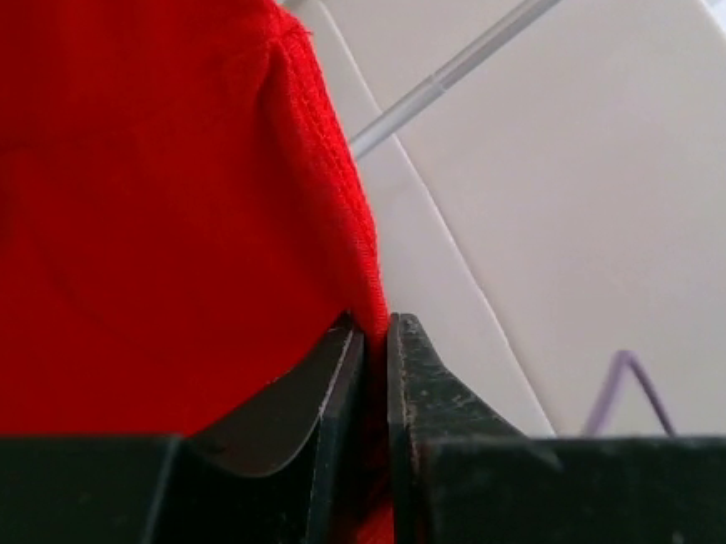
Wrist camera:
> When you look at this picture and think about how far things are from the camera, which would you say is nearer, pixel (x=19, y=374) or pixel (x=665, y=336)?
Pixel (x=19, y=374) is the nearer one.
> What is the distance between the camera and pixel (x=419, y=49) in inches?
Pixel (x=419, y=49) sits about 31.9 inches away.
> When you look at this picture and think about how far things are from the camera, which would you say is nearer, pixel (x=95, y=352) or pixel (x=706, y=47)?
The closer one is pixel (x=95, y=352).
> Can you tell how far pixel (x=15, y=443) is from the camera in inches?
Close to 1.4 inches.
